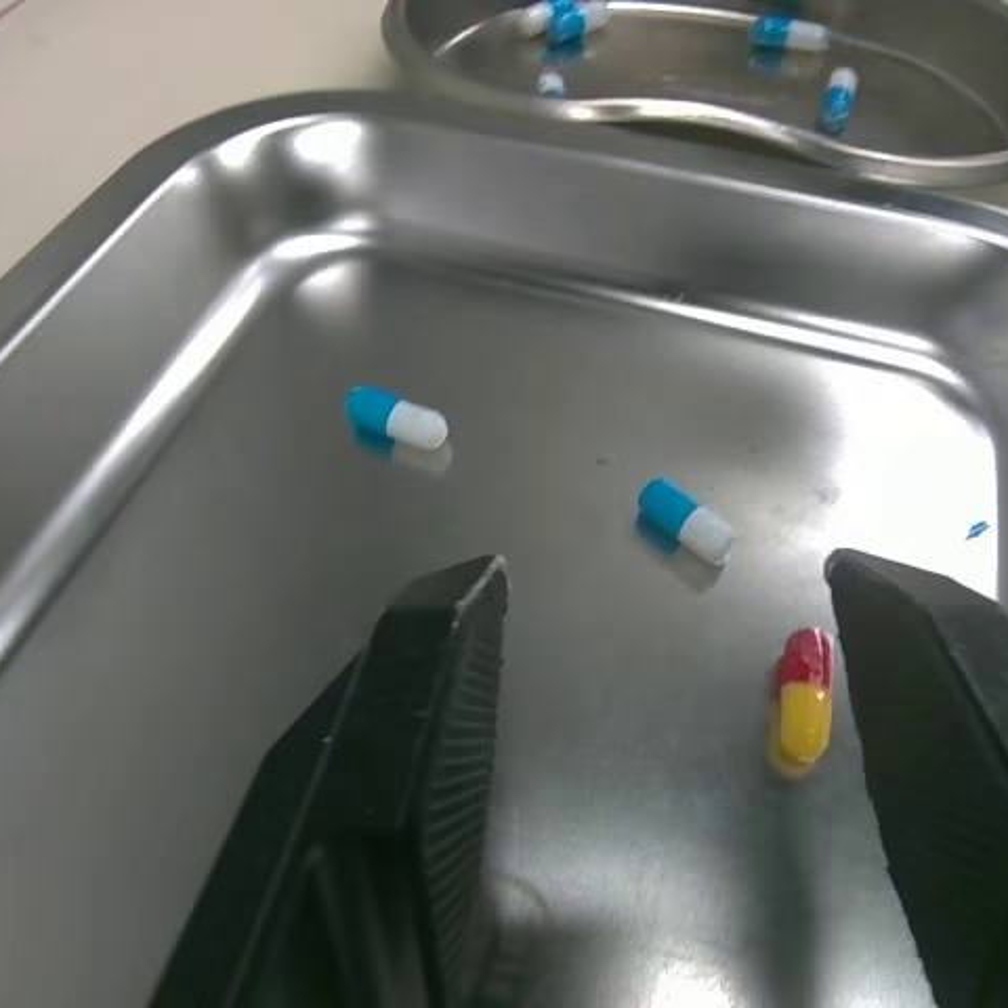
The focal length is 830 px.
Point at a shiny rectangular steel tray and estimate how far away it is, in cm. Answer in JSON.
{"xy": [169, 544], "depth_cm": 13.8}
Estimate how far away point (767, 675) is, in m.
0.130
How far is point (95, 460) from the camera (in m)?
0.145
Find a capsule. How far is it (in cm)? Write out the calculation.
Position in the image: (664, 502)
Opposite edges: (643, 489), (730, 551)
Apparent span = sqrt((730 - 643)**2 + (551 - 489)**2) = 107 px
True span ~ 1.9 cm
Distance = focal length * true span / apparent span = 830 * 1.9 / 107 = 14.7 cm
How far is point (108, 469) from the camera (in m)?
0.145
